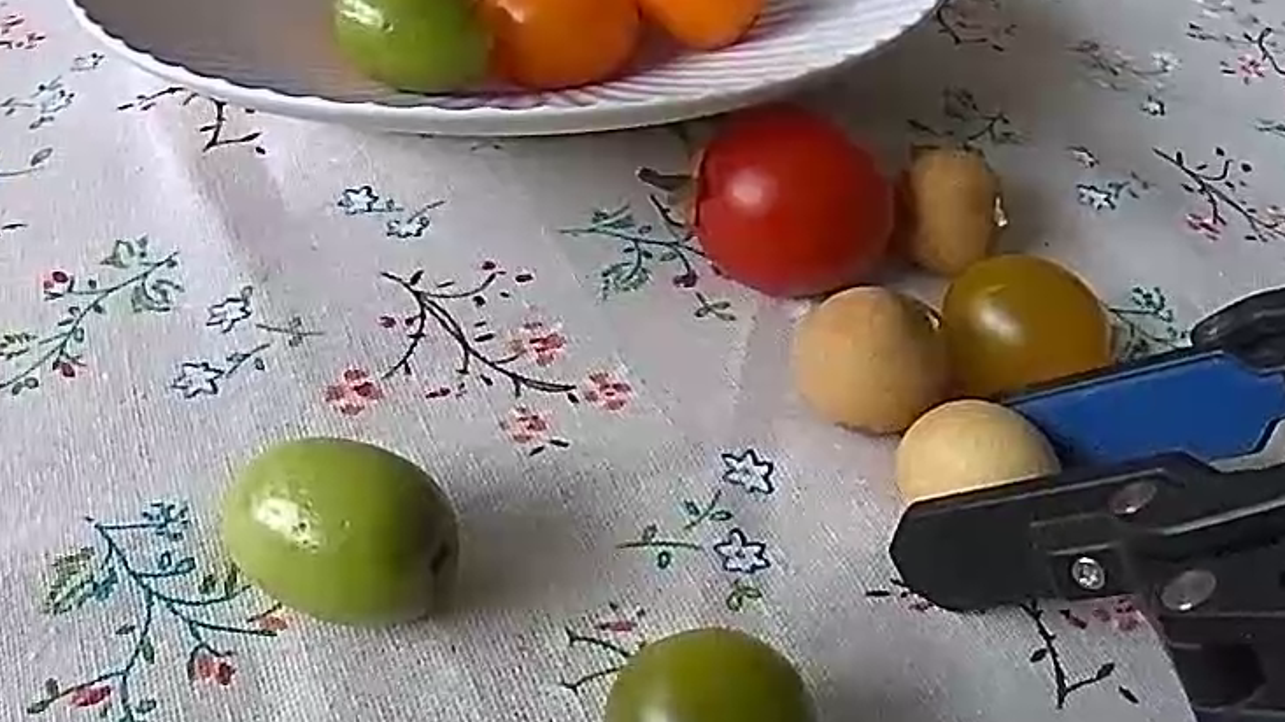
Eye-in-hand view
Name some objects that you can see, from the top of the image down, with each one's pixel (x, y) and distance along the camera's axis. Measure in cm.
red tomato: [788, 204]; 23.4 cm
green tomato: [1010, 321]; 22.0 cm
green oval fruit: [330, 528]; 18.4 cm

